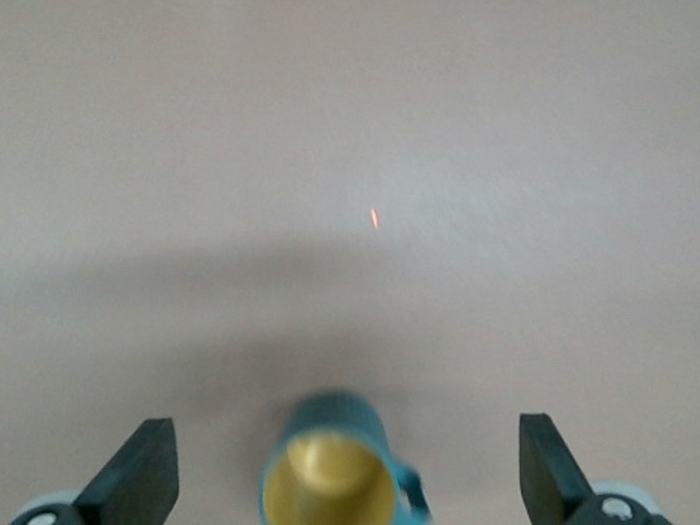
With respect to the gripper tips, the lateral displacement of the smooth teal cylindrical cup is 0.026 m left.
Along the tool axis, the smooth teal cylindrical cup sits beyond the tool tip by 0.245 m.
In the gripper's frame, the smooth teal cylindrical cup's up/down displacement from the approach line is 0.170 m down.
